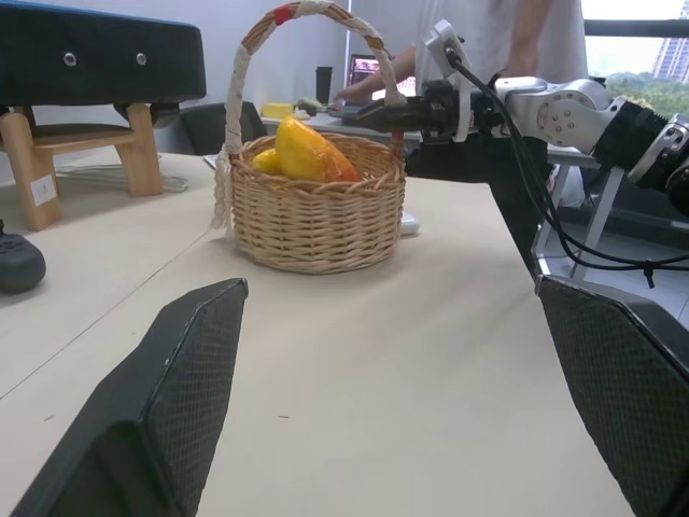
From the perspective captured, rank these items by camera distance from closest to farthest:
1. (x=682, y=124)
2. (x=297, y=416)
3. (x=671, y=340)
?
(x=671, y=340) < (x=297, y=416) < (x=682, y=124)

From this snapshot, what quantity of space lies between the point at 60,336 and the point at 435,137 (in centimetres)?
39.5

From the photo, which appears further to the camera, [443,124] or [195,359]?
[443,124]

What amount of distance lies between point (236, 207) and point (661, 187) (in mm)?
422

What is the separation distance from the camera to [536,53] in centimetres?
100.2

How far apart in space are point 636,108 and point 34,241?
64.2cm

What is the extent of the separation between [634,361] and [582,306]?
0.02 meters

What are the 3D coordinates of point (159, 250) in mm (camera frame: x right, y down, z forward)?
(-201, -10, 462)

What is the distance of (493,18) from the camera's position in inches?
39.71

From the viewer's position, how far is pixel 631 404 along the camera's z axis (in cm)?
7.0

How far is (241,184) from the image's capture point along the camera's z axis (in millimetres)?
422

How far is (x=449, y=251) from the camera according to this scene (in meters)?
0.52

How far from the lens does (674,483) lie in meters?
0.06

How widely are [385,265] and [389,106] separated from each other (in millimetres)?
168

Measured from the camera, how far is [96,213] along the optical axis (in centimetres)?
55.8

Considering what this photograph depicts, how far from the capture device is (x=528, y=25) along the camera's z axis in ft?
3.22

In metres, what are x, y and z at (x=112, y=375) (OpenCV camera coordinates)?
(-0.034, 0.017, 0.062)

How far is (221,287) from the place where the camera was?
8.9 centimetres

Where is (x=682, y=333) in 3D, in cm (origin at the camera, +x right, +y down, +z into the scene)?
(5.4, 1.2, 6.7)

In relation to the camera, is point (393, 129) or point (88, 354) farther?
point (393, 129)

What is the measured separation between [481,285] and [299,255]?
7.59 inches

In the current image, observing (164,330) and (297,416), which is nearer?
(164,330)

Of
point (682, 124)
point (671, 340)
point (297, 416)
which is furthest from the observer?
point (682, 124)
